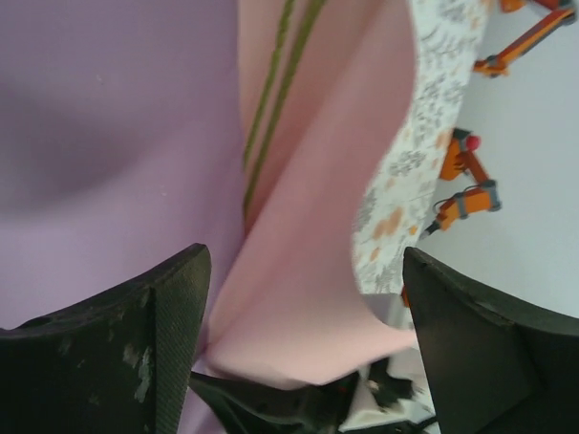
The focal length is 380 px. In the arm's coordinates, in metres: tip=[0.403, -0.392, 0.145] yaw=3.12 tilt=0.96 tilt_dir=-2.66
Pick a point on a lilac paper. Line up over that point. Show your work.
Lilac paper: at (121, 135)
Where the gripper would land: (141, 178)
Error right in the image ≈ -0.007 m
Error up in the image ≈ 0.028 m
Image right, in the arm's axes = (cos(yaw), sin(yaw)) = (cos(3.12), sin(3.12)) = (-1.000, 0.022)
Image up, in the arm's axes = (-sin(yaw), cos(yaw)) = (-0.022, -1.000)
Move = error right * image right + error up * image up = -0.007 * (-1.000, 0.022) + 0.028 * (-0.022, -1.000) = (0.006, -0.028) m
New position = tip + move = (0.403, -0.392) + (0.006, -0.028) = (0.409, -0.420) m
Distance to move = sqrt(0.006^2 + (-0.028)^2) = 0.029 m
Lined up before moving (within 0.02 m)? 0.029 >= 0.02, so no
